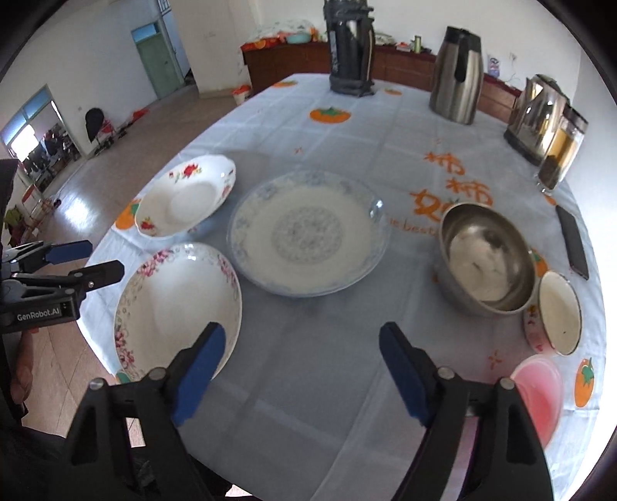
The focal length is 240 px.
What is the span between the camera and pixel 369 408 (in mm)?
174

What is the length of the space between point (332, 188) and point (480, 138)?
0.435 m

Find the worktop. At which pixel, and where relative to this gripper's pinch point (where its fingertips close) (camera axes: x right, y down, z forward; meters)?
(316, 370), offset (0.012, 0.060, 0.069)

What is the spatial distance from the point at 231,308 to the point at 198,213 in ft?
0.556

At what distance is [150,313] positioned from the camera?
9.48 inches

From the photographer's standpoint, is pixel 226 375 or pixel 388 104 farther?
pixel 388 104

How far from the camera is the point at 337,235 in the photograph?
26.5 cm

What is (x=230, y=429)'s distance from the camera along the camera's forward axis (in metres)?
0.175

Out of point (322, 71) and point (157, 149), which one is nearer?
point (322, 71)

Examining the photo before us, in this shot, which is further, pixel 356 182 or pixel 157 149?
pixel 157 149

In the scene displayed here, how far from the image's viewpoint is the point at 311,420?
17.6 centimetres

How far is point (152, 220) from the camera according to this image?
30.8 centimetres

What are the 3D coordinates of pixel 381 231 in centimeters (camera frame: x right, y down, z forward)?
(8.4, -3.4, 23.7)

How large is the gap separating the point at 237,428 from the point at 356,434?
0.109 m

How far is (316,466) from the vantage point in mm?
150

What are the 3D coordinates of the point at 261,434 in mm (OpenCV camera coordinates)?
(-37, 156, 171)

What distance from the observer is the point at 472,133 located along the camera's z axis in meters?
0.384

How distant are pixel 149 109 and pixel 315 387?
6270mm
